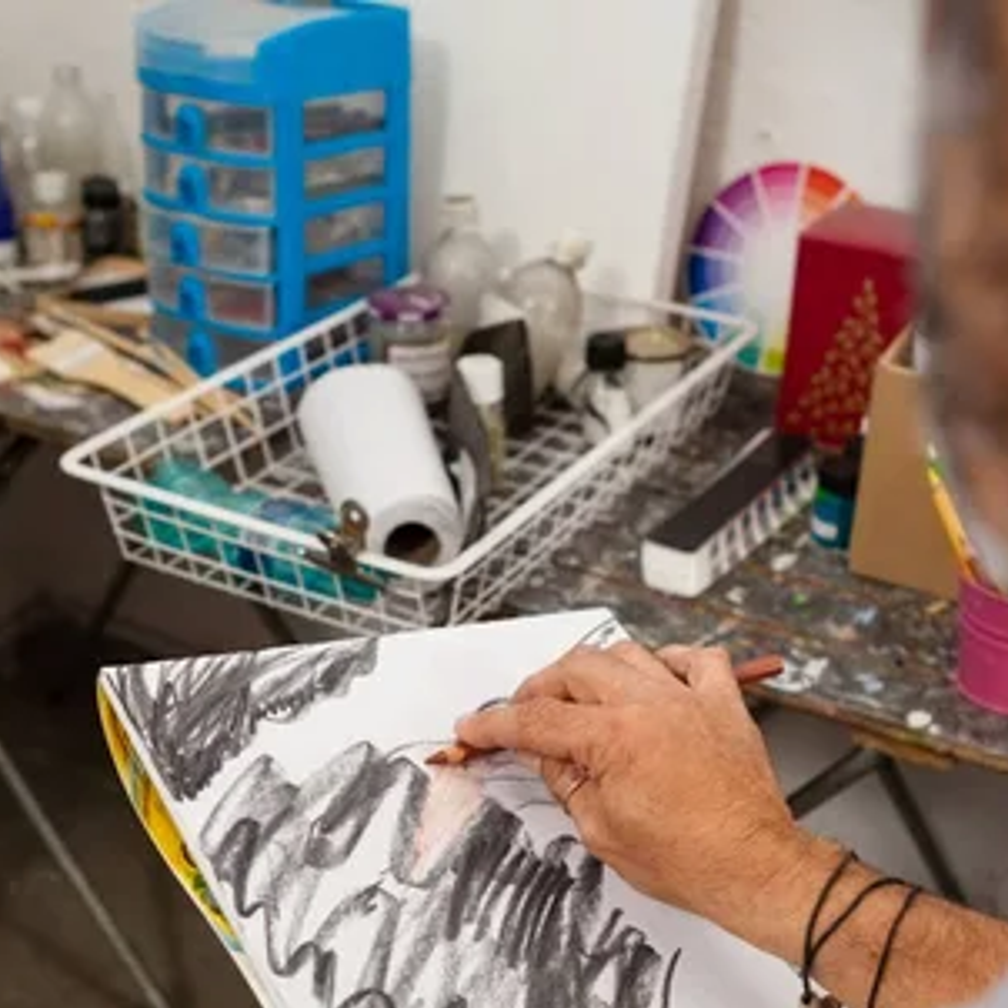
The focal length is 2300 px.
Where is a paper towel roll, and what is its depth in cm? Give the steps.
Position in the image: (382, 462)
Edges: (332, 372), (442, 562)
Apparent size = √((442 − 332)² + (562 − 372)²) = 220 px
Physical size ≈ 13.9 cm
Distance from the camera = focal length × physical size / apparent size = 2300 × 13.9 / 220 = 145.3 cm
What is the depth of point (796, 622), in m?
1.43
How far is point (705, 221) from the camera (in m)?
1.73
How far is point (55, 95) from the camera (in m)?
1.91
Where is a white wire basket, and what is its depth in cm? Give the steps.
Position in the image: (278, 465)
Edges: (111, 519), (712, 412)
Apparent size = √((712 − 111)² + (519 − 412)²) = 610 px
Physical size ≈ 40.3 cm
Distance from the camera = focal length × physical size / apparent size = 2300 × 40.3 / 610 = 152.0 cm
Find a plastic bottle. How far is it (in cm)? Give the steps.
Position in the image: (552, 305)
Edges: (542, 395), (569, 228)
Apparent size = √((569 − 542)² + (395 − 228)²) = 169 px
Physical size ≈ 12.1 cm
Distance from the camera = focal length × physical size / apparent size = 2300 × 12.1 / 169 = 164.7 cm
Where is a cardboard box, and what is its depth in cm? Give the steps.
Position in the image: (899, 485)
Edges: (892, 342), (906, 585)
Apparent size = √((906 − 892)² + (585 − 342)²) = 243 px
Physical size ≈ 15.3 cm
Distance from the camera = focal length × physical size / apparent size = 2300 × 15.3 / 243 = 144.8 cm
